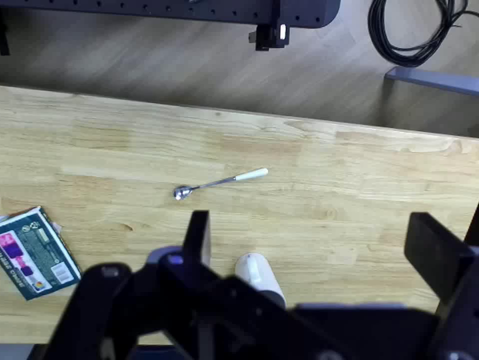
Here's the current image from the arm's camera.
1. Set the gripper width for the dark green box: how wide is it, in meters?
Approx. 0.120 metres.
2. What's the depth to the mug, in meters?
Approx. 0.645 metres.
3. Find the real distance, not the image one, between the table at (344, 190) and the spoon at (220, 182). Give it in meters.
Approx. 0.242 metres.
